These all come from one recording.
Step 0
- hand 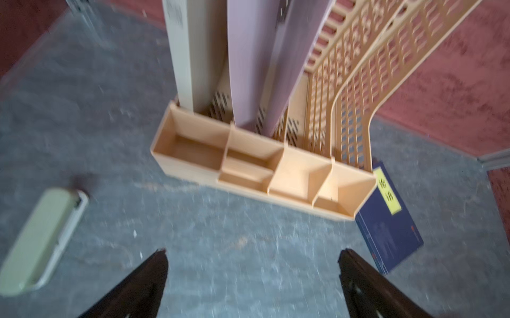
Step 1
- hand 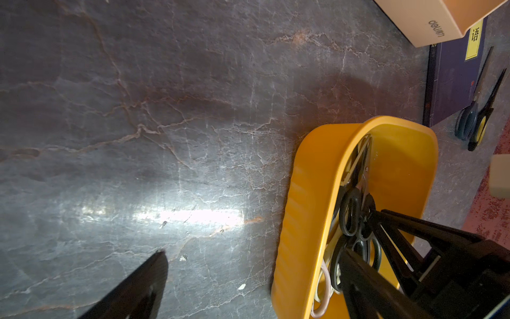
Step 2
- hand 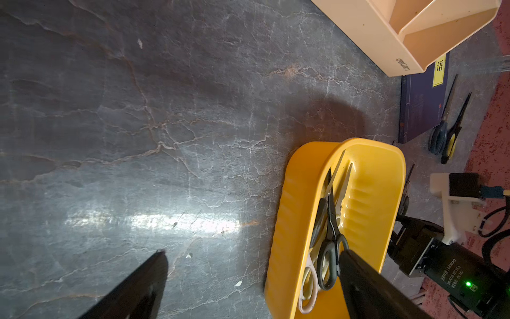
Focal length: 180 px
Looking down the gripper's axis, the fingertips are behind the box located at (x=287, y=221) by 85 millimeters.
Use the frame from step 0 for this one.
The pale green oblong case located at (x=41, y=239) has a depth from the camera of 197 millimeters.
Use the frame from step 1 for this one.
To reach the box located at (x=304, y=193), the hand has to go right.
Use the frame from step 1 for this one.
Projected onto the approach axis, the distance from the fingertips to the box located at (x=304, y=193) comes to 68 millimeters.
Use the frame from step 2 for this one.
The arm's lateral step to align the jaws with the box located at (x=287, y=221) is 38 millimeters right.
